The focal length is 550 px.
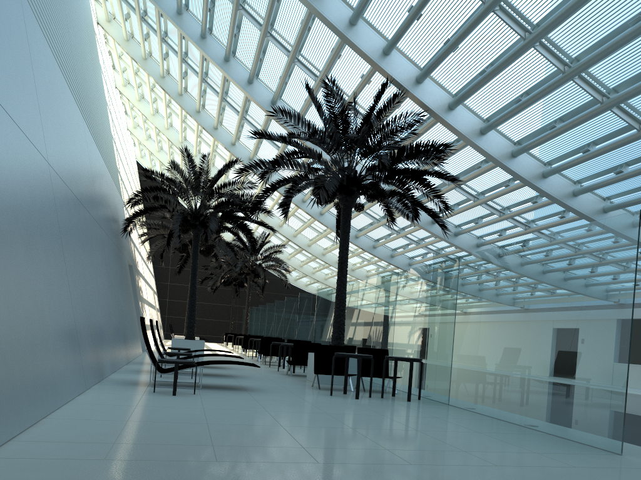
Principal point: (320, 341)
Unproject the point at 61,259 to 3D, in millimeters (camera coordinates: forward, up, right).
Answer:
(7624, 1152, -3616)

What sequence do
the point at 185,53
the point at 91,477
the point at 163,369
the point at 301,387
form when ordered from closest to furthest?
1. the point at 91,477
2. the point at 163,369
3. the point at 301,387
4. the point at 185,53

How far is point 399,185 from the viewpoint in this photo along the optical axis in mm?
11758

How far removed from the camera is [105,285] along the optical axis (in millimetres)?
11866

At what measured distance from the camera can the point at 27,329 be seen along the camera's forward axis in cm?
543

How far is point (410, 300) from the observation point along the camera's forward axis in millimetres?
11599

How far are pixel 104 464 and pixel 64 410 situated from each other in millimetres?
2509

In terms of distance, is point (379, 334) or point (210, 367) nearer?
point (379, 334)

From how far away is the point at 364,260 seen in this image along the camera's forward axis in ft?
92.7

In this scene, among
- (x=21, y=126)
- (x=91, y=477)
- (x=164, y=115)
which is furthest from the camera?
(x=164, y=115)

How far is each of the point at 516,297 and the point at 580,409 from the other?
2036mm

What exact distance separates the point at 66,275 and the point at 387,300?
6.88m

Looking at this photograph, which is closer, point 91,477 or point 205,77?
point 91,477

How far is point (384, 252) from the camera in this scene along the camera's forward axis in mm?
25170

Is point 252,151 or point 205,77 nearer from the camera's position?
point 205,77

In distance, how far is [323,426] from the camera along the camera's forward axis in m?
6.30

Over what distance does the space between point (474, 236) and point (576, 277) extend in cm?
1367

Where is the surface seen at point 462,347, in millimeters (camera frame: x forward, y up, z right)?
(9313, -99, 2430)

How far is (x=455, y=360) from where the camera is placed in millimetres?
9535

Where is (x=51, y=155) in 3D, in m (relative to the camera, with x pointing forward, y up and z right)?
(8.06, 2.75, -3.97)

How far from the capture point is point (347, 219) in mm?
12597

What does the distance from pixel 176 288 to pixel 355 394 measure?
1310 inches

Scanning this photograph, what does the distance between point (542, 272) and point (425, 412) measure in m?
2.62
